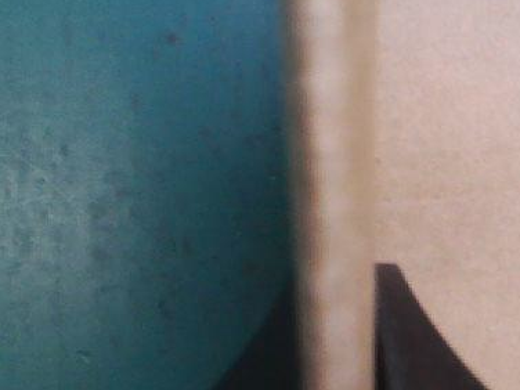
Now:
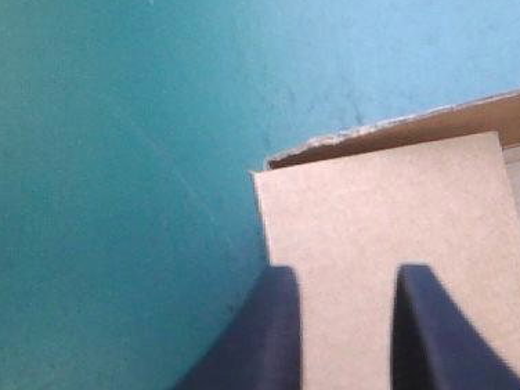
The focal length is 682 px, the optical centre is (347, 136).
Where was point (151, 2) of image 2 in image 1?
out of view
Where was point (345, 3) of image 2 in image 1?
out of view
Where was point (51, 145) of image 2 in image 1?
out of view
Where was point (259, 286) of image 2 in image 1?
on the gripper
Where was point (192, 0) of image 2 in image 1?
out of view
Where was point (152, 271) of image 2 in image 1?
out of view
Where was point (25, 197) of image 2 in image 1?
out of view
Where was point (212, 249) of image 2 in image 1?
out of view
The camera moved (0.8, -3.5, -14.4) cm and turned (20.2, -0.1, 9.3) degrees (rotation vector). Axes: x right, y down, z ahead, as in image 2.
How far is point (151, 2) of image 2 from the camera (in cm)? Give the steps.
Match in image 1: out of view, so can't triangulate
Estimated depth ≈ 35.5 cm
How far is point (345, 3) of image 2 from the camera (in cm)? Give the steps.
Match in image 1: out of view, so can't triangulate
Estimated depth ≈ 35.2 cm
